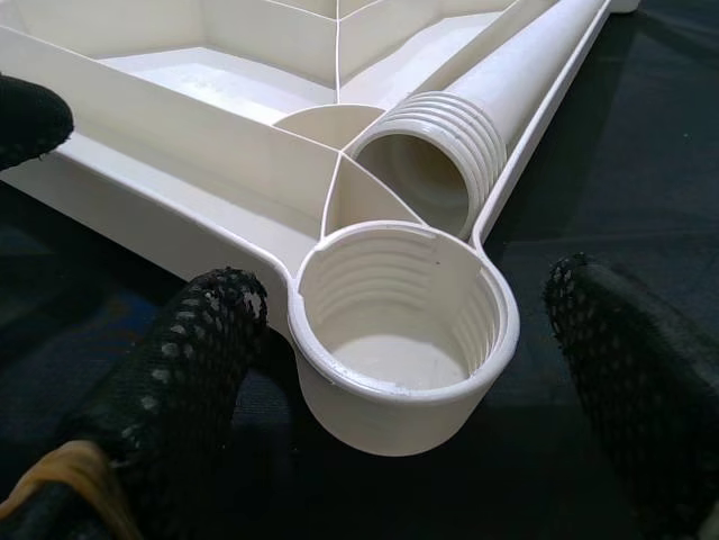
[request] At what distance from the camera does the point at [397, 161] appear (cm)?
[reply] 17.1 cm.
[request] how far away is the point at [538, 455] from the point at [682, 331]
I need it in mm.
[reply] 85 mm.
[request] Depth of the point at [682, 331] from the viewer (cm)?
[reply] 6.5 cm.
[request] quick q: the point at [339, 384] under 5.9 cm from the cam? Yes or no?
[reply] No.
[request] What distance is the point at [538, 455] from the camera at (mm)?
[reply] 135 mm.
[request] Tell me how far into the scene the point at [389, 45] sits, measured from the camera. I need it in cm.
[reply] 35.0 cm.
